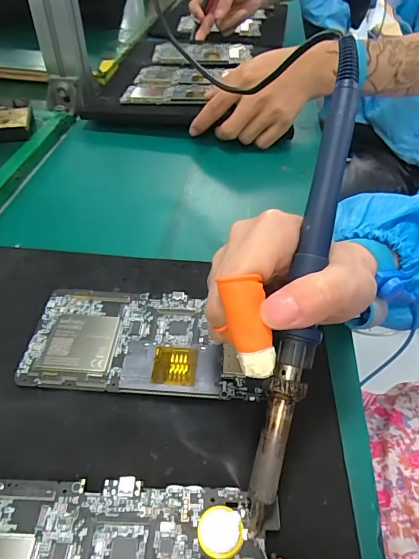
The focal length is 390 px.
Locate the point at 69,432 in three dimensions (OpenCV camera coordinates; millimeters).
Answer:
(-75, 81, 207)

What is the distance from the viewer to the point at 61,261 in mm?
295

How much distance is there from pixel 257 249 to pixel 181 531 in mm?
130

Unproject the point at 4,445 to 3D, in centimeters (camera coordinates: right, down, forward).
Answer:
(-10.6, 8.6, 20.1)

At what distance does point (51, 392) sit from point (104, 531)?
8.1 cm

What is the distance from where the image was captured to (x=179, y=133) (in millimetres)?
452

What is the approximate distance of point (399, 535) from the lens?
0.957 ft

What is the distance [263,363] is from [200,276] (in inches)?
5.22

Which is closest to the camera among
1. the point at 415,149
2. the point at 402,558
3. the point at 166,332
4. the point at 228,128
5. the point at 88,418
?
the point at 88,418

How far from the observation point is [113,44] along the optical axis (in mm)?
654

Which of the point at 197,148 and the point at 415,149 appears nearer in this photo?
the point at 197,148

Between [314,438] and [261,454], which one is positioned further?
[314,438]

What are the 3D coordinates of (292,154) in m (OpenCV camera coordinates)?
(0.093, -0.140, 0.436)

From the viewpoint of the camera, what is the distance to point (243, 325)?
165 millimetres

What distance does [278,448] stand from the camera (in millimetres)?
170

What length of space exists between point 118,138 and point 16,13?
41.3 centimetres

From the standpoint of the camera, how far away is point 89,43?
25.42 inches

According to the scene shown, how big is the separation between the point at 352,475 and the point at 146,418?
0.116m

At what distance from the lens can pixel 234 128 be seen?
412 millimetres

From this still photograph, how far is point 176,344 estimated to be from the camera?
9.41 inches

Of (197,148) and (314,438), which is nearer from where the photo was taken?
(314,438)

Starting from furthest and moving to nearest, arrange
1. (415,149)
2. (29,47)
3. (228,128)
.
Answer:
1. (415,149)
2. (29,47)
3. (228,128)

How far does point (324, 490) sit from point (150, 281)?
0.172 m
